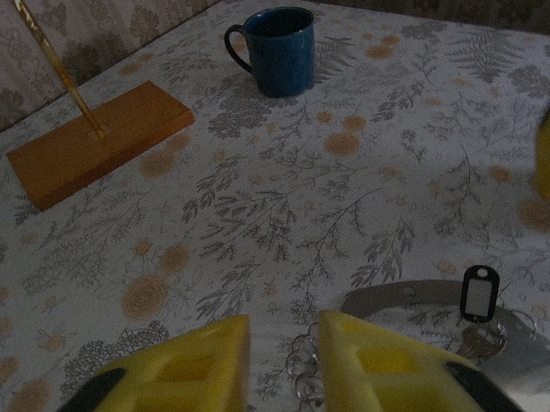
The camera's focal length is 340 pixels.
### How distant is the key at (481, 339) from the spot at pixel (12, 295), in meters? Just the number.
0.399

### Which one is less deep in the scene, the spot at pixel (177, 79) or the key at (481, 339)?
key at (481, 339)

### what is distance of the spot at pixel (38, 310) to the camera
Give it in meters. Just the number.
0.296

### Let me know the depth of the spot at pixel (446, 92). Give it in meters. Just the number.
0.426

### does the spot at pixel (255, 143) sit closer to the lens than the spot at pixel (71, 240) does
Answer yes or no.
no

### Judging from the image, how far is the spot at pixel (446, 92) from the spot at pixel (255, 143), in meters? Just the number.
0.254

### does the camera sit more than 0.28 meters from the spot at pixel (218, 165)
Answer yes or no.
yes

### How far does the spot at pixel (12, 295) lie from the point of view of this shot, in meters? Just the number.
0.308

